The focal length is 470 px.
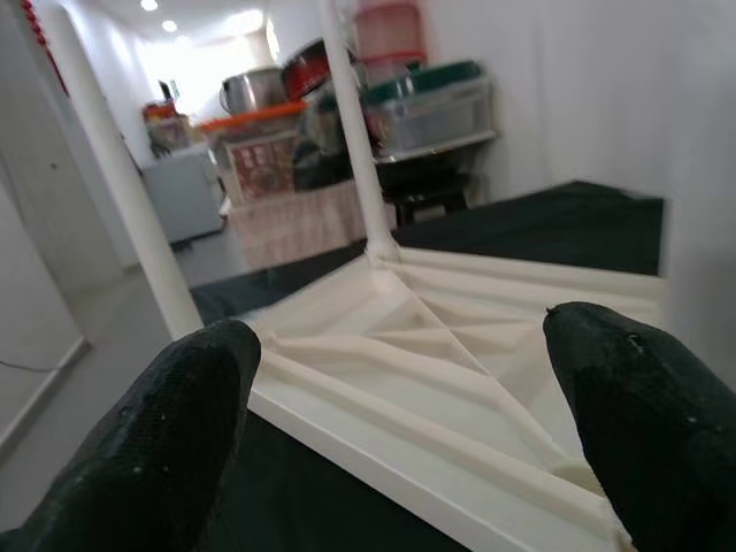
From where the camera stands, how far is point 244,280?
0.87m

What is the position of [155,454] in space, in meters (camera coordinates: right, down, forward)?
(-0.029, 0.024, 0.062)

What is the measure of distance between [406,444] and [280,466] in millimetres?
109

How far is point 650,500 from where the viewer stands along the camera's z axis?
0.07 meters

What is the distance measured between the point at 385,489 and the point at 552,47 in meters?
0.98

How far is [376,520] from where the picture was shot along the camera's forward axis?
1.070 feet

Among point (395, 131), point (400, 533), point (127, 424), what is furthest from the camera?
point (395, 131)

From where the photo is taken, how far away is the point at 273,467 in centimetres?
38.9

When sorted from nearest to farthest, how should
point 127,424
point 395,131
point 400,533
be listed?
point 127,424, point 400,533, point 395,131

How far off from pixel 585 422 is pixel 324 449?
0.33m

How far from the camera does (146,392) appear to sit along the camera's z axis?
7.0 cm

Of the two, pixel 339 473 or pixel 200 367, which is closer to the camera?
pixel 200 367

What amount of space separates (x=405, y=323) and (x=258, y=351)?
0.42 metres

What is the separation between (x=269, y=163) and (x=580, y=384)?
1528 mm

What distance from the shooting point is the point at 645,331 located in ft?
0.25

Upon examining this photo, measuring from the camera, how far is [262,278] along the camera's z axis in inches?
33.50

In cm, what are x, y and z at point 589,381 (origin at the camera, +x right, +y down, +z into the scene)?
(3.7, 1.8, 8.2)

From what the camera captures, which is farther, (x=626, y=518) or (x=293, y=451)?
(x=293, y=451)

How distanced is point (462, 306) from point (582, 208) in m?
0.46

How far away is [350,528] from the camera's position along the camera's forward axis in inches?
12.78

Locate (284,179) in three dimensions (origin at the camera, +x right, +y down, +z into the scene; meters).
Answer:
(-0.295, -0.310, 1.546)

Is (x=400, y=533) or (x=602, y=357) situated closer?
(x=602, y=357)

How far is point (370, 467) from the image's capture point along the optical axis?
0.35 m
